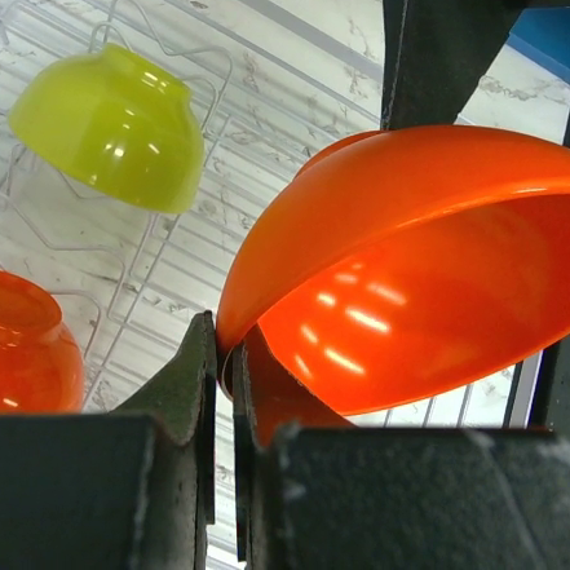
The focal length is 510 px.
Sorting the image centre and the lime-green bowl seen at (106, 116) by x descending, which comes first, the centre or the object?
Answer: The centre
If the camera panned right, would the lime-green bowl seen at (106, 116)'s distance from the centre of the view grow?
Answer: Yes
